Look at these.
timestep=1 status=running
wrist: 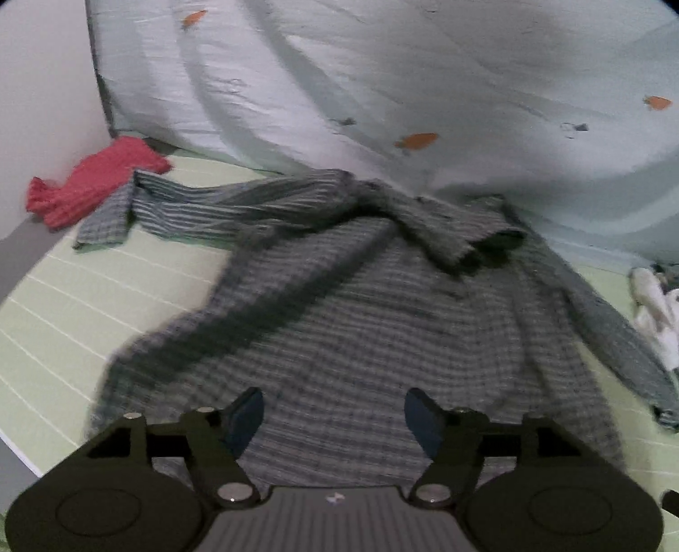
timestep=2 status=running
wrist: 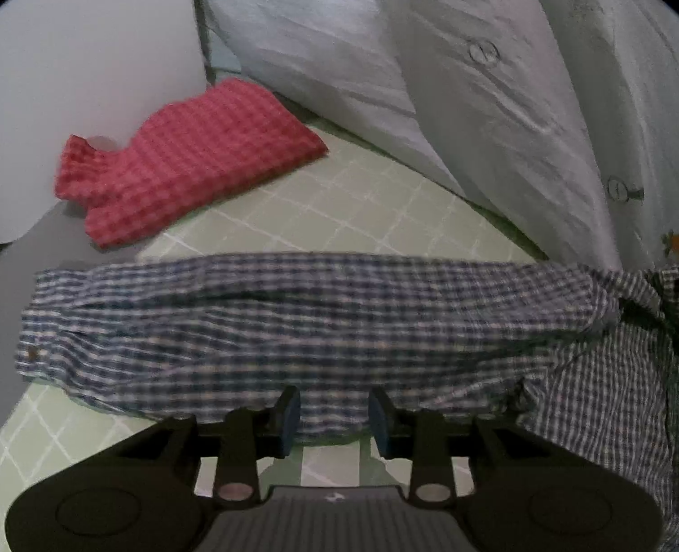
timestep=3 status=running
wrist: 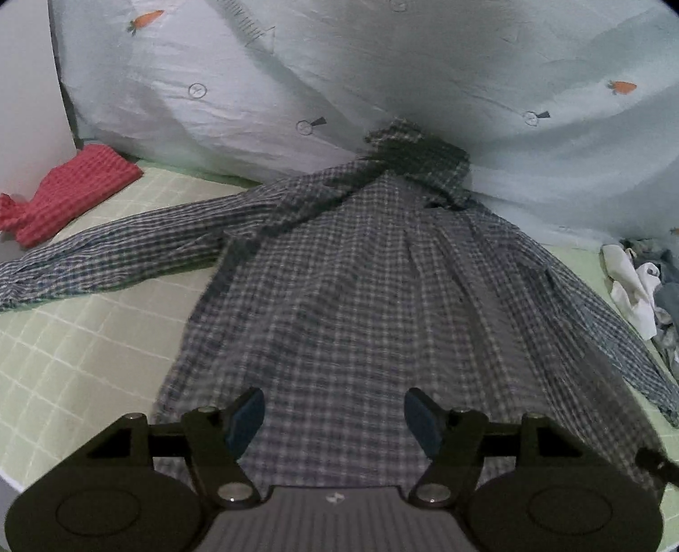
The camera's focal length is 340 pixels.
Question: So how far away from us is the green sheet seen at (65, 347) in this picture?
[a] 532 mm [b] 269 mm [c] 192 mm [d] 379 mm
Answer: b

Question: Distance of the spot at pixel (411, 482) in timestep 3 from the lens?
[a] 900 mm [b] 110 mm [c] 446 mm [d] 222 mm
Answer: d

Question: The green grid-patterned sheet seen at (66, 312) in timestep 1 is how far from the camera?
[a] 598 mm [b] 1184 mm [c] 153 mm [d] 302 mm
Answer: d

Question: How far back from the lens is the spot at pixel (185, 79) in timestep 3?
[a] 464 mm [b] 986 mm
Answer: a

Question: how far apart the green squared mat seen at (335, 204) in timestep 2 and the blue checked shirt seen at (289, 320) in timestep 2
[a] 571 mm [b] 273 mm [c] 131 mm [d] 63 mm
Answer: c

